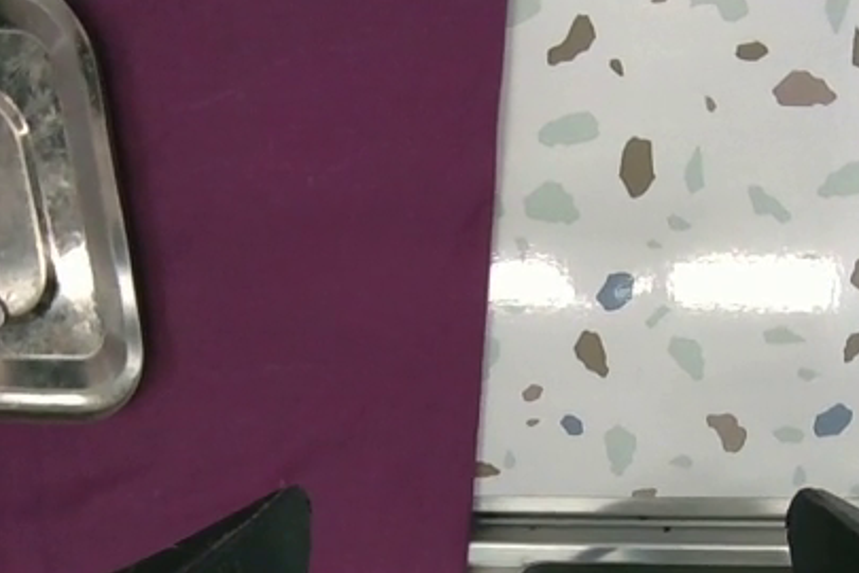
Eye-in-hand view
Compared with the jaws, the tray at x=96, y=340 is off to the left.
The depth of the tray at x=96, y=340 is 323 mm.
